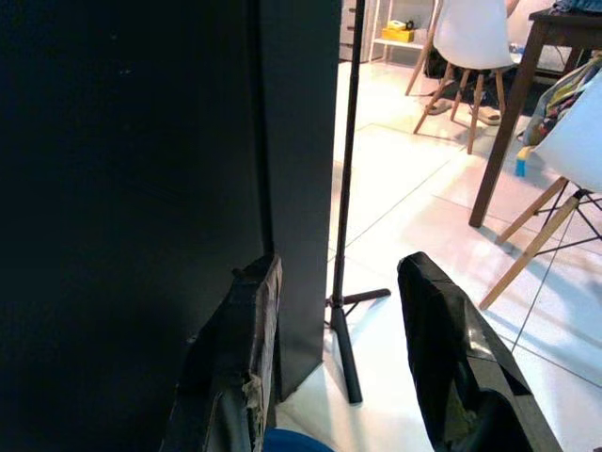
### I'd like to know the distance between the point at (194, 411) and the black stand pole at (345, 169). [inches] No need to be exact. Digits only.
27

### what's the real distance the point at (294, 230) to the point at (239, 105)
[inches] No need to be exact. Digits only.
10

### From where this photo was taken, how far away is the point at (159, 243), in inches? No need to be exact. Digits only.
16

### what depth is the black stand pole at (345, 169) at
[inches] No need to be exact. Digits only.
29

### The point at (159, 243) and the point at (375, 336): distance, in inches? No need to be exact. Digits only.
28

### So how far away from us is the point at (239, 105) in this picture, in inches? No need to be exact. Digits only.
16

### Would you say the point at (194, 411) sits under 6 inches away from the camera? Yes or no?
Yes.

